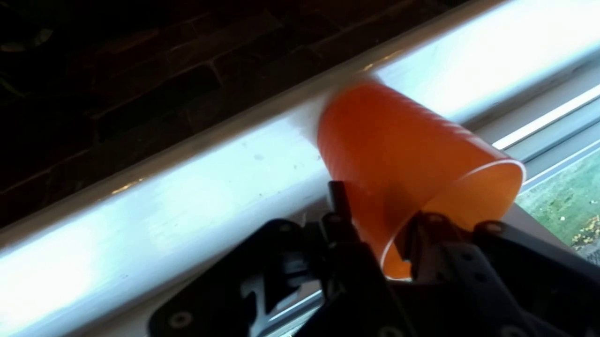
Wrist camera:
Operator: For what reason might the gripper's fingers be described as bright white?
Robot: The gripper's fingers are black, not bright white.
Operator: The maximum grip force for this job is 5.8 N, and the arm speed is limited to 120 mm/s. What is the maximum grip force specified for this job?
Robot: The maximum grip force is 5.8 N.
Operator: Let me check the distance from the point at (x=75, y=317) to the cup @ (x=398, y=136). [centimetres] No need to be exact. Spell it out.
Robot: Twenty-five centimetres.
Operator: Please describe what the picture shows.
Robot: The picture shows an orange cup lying tilted on a glossy white ledge, with black gripper fingers at its rim, a dark brick surface on one side and a window frame on the other.
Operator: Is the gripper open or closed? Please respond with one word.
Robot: Open
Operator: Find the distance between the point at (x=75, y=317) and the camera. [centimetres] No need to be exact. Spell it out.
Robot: Twenty-four centimetres.
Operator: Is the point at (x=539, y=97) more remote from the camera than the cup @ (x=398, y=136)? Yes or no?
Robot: Yes.
